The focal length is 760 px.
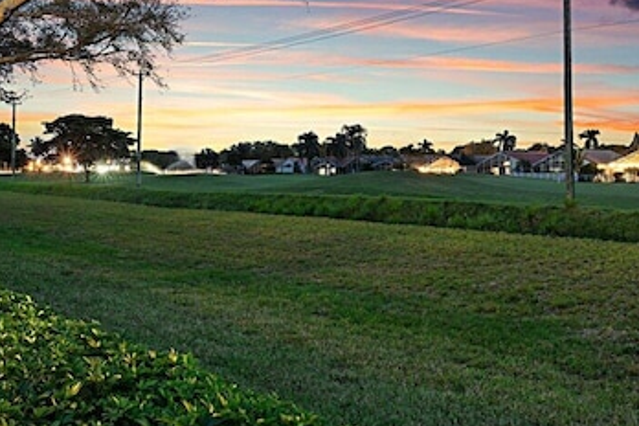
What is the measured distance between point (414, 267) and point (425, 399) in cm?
775

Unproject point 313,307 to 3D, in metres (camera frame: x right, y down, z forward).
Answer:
(-0.08, 1.23, 10.04)

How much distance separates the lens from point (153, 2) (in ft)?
47.1

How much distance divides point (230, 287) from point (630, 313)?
5727 millimetres

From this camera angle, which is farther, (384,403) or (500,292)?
(500,292)

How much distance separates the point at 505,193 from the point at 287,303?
112ft

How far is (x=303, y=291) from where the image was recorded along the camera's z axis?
11.3 meters

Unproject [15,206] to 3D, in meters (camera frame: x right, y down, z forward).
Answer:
(-12.51, -0.29, 31.84)

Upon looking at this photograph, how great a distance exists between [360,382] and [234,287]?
5570mm

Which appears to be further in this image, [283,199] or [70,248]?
[283,199]

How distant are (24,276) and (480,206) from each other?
569 inches

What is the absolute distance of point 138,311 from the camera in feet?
31.5

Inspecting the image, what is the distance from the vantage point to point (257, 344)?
7822mm

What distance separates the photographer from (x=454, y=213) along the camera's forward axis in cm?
2309

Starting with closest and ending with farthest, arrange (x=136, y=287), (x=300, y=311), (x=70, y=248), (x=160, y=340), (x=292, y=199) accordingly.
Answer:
(x=160, y=340) → (x=300, y=311) → (x=136, y=287) → (x=70, y=248) → (x=292, y=199)

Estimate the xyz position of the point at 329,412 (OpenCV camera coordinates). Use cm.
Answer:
(8, 142, 549)

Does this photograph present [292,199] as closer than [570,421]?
No

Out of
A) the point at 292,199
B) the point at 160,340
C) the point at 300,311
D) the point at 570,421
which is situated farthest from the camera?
the point at 292,199

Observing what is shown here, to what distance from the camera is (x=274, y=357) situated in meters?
7.25

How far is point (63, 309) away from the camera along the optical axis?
949 cm

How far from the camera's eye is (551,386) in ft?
20.9

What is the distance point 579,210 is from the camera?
21.0 m

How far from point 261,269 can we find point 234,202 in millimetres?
18521
